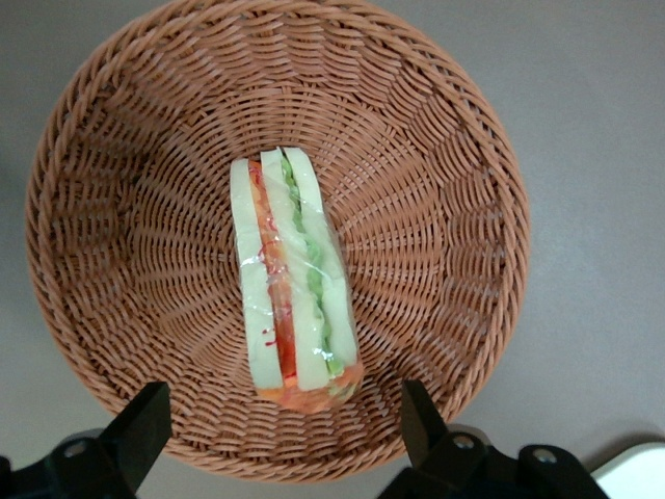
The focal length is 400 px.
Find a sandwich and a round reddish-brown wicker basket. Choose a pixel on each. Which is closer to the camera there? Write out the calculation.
Sandwich: at (291, 286), depth ≈ 18.1 cm
Round reddish-brown wicker basket: at (436, 187), depth ≈ 26.0 cm
Comparison: 18.1 < 26.0
Answer: sandwich
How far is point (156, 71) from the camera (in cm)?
22.6
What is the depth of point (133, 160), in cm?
26.4
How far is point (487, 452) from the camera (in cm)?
10.3
